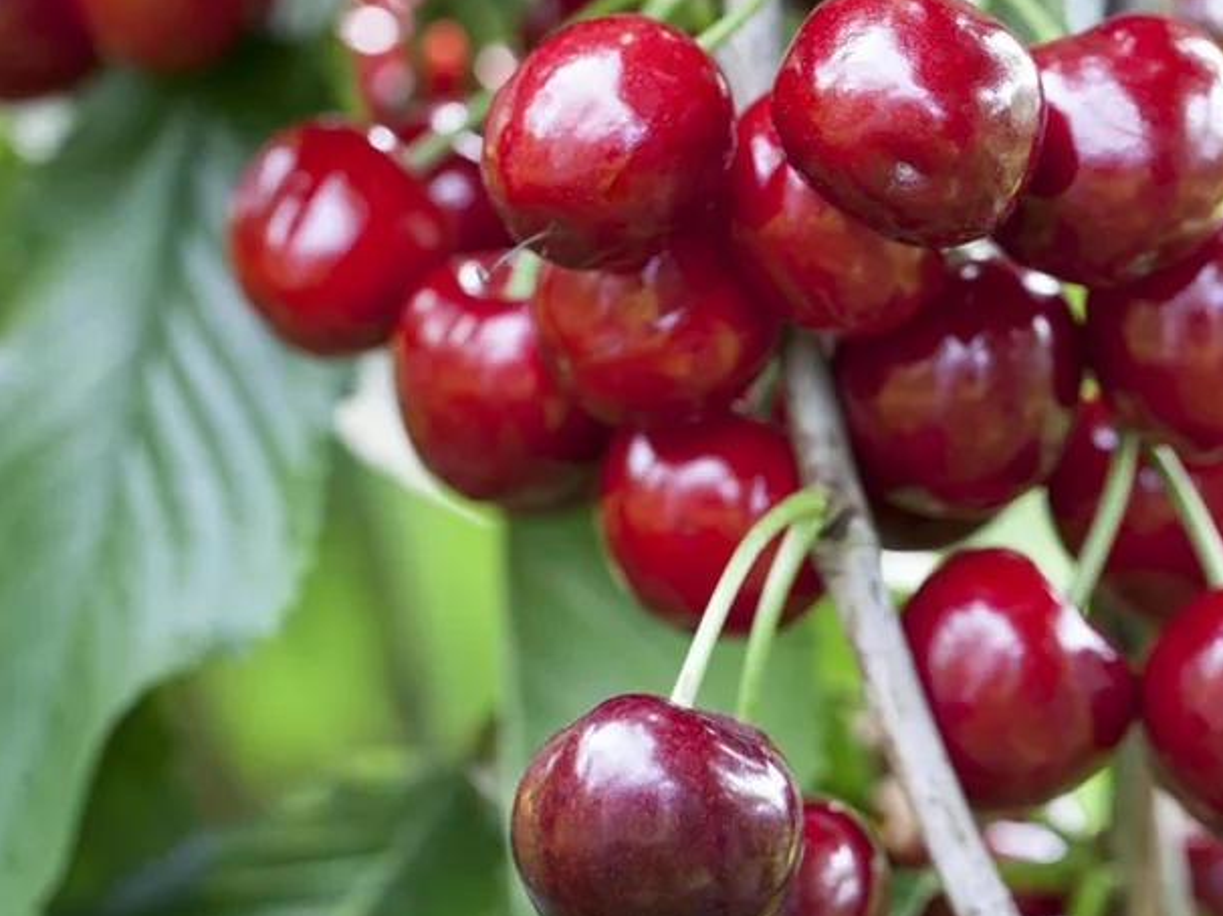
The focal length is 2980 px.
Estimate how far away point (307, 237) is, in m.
0.297
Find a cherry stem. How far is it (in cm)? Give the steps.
Pixel: (735, 586)
Edges: (671, 699), (804, 489)
Size in pixels = √((804 - 671)² + (699 - 489)²) = 249 px
Actual size ≈ 1.9 cm
Distance from the camera = focal length · actual size / size in pixels = 2980 · 1.9 / 249 = 22.7 cm
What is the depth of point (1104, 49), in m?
0.247
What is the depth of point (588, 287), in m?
0.256
